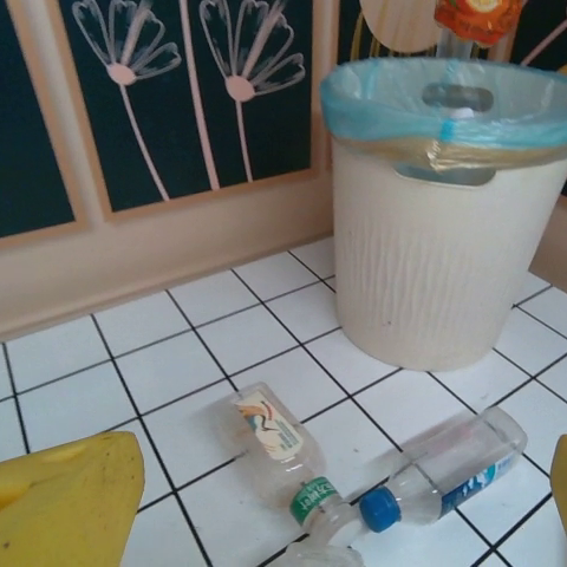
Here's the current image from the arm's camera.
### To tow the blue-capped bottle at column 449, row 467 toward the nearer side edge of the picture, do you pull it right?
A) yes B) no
A

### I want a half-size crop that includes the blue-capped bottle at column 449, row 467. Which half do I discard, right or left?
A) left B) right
A

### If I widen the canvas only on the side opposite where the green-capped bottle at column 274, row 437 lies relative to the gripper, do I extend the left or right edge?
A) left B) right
B

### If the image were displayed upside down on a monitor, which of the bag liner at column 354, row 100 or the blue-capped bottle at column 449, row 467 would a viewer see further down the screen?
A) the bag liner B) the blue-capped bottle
A

